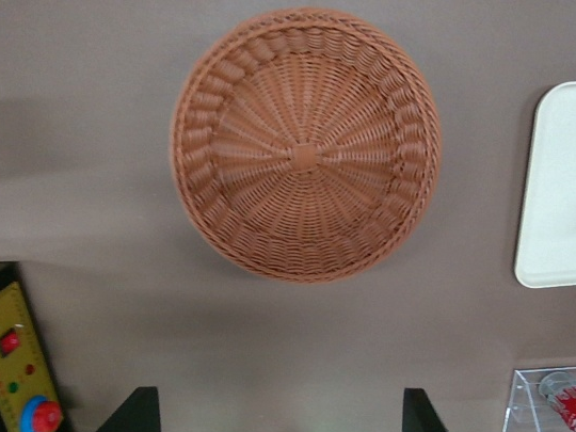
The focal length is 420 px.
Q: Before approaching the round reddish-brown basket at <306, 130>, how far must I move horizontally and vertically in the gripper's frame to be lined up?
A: right: 4 millimeters, then up: 149 millimeters
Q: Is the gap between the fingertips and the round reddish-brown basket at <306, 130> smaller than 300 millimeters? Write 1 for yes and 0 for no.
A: 0
